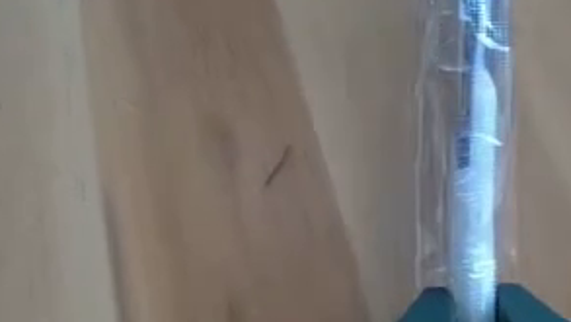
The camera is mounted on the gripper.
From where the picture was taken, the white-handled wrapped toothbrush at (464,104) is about 0.113 metres away.
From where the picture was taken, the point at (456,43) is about 0.121 metres away.
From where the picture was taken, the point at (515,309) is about 0.087 metres away.
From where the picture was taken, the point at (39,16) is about 0.155 metres away.
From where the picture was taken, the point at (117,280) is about 0.121 metres away.
